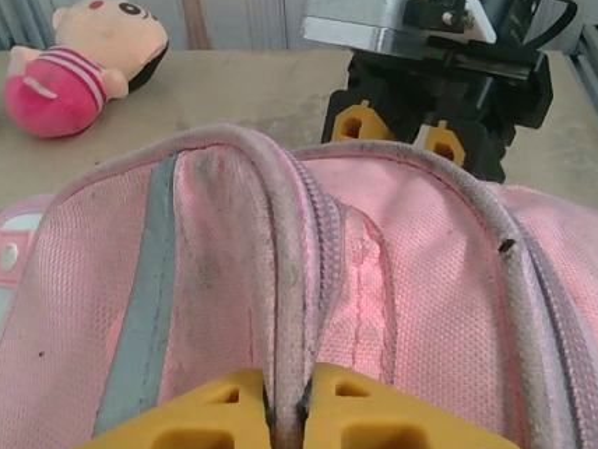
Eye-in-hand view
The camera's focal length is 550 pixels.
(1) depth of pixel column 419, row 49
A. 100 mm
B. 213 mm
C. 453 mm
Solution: B. 213 mm
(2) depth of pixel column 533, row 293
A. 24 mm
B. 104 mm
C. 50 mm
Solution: B. 104 mm
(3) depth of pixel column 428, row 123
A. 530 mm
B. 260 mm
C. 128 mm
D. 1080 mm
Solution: B. 260 mm
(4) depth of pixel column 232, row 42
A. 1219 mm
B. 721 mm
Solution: B. 721 mm
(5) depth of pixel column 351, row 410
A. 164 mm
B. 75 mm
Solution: B. 75 mm
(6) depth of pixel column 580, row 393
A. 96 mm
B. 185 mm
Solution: A. 96 mm
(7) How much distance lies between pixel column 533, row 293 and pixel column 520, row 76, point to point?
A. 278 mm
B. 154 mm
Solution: B. 154 mm
